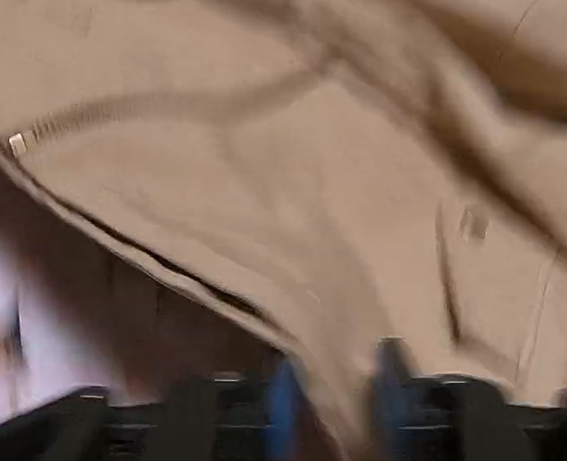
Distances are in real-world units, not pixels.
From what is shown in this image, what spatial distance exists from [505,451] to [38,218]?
0.674 ft

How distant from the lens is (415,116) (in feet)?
1.060

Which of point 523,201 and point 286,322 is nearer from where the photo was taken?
point 286,322

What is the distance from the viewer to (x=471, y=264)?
0.259 metres

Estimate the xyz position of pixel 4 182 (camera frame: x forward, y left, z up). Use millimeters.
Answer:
(235, 115, 19)

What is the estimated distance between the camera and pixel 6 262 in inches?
8.65

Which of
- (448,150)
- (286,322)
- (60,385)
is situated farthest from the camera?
(448,150)

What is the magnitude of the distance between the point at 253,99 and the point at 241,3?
8.5cm

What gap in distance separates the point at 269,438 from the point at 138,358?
0.129 meters

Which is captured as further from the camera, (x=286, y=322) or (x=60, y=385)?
(x=60, y=385)

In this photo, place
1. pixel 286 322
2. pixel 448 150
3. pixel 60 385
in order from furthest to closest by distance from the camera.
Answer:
1. pixel 448 150
2. pixel 60 385
3. pixel 286 322

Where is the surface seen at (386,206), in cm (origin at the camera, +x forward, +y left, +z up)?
(28.0, -4.7, 1.1)

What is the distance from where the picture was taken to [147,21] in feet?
1.018

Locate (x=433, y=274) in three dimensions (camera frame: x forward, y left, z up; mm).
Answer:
(258, -64, -19)

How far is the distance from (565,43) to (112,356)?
0.942 feet

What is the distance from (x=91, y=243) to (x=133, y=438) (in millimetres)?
158

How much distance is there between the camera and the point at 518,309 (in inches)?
9.69

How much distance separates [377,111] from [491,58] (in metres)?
0.076

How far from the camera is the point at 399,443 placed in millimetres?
92

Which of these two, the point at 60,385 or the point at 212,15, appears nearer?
the point at 60,385

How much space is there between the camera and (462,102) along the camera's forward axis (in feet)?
0.986

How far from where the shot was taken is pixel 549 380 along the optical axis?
0.226 meters

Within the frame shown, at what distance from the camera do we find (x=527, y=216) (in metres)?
0.290
